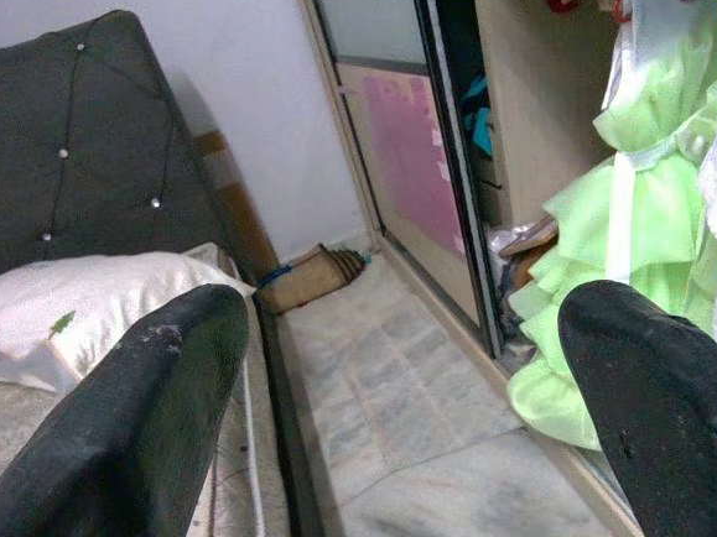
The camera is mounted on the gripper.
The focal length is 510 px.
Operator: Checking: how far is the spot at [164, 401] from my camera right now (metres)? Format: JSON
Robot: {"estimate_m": 0.065}
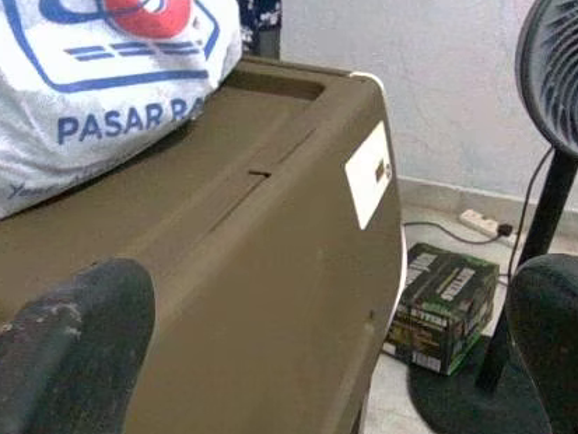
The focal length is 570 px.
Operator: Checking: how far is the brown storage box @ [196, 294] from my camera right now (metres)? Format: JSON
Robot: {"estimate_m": 0.233}
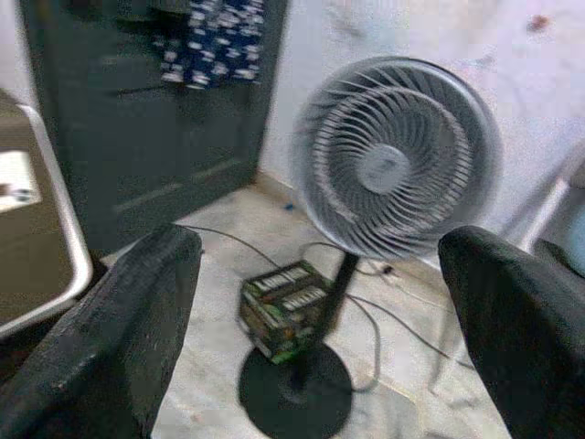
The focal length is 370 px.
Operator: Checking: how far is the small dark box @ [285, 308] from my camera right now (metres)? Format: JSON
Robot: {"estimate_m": 0.909}
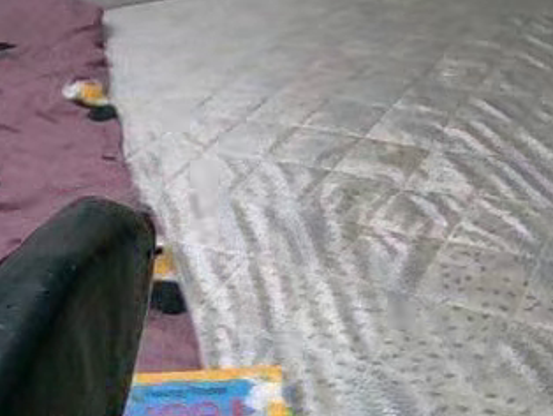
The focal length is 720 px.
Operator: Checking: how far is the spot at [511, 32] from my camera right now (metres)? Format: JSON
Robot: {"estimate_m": 1.112}
